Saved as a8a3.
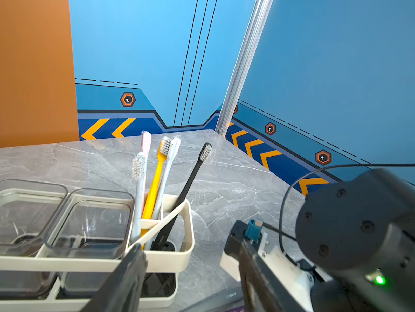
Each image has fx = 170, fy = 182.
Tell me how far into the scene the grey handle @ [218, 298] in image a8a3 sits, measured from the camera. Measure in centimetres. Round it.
Around 26 cm

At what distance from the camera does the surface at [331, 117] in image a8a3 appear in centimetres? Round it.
Around 57 cm

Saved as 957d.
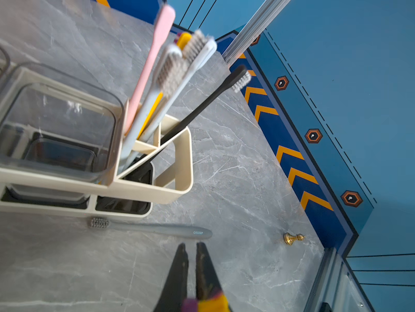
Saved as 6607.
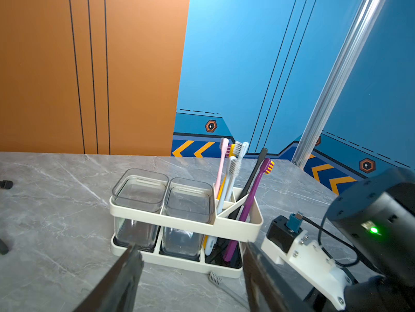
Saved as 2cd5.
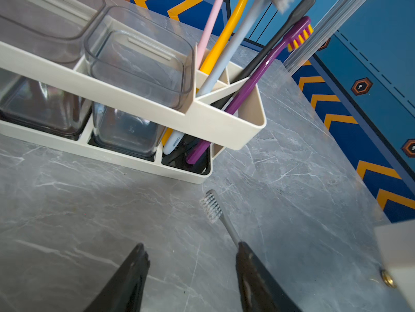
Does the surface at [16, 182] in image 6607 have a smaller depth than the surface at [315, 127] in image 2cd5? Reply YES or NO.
YES

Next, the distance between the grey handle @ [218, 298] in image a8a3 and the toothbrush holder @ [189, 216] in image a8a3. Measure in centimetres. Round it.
Around 14 cm

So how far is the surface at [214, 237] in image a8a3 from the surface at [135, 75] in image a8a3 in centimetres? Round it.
Around 46 cm

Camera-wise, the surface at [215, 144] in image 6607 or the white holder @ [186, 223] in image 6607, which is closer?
The white holder @ [186, 223] in image 6607

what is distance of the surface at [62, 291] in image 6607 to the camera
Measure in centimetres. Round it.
Around 22 cm

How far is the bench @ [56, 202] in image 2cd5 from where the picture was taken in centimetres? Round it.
Around 15 cm

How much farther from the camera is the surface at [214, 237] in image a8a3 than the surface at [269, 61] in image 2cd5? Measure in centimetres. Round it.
17 cm

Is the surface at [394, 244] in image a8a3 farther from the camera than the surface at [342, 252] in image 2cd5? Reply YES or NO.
NO

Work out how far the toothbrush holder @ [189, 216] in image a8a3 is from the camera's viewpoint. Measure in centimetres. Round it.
Around 22 cm

